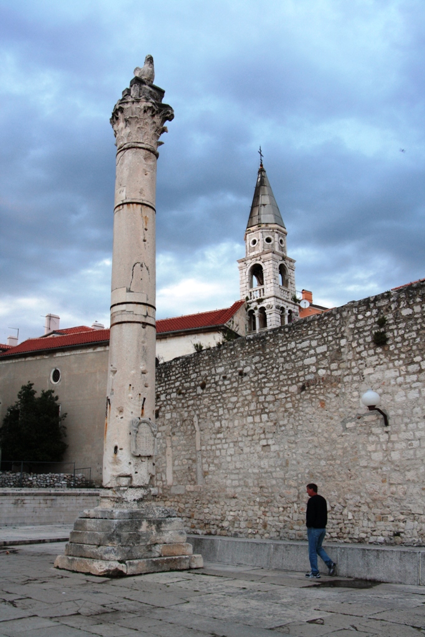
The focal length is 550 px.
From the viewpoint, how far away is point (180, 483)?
45.1 feet

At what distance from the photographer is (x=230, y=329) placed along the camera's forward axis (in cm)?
3002

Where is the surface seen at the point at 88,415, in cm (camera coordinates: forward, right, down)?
(3191, -717, 564)

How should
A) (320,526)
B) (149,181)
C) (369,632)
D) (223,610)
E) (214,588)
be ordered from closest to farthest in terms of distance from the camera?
(369,632), (223,610), (214,588), (320,526), (149,181)

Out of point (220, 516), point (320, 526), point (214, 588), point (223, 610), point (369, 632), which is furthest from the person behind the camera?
point (220, 516)

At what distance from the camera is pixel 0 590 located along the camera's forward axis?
6152 mm

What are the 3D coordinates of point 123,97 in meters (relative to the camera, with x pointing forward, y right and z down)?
(9.96, -1.61, -4.00)

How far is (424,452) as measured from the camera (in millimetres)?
8734

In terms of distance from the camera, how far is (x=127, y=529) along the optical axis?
761 centimetres

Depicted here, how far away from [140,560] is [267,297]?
4333cm

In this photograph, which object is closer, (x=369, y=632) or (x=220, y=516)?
(x=369, y=632)

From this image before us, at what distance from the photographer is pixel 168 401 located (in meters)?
14.8

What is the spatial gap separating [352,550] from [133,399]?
3855 mm

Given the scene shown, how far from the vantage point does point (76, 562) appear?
24.5ft

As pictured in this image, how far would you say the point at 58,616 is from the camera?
4.98 meters

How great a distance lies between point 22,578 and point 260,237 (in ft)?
158

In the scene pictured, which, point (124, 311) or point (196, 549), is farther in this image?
point (196, 549)

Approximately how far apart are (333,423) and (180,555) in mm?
3898

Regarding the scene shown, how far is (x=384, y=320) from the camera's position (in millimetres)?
9727

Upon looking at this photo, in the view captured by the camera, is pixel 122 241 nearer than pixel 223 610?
No

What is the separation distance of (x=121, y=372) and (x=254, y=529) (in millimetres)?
5165

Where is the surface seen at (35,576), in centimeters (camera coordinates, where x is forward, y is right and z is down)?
(721, -232, 337)

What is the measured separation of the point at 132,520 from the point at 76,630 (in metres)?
3.15
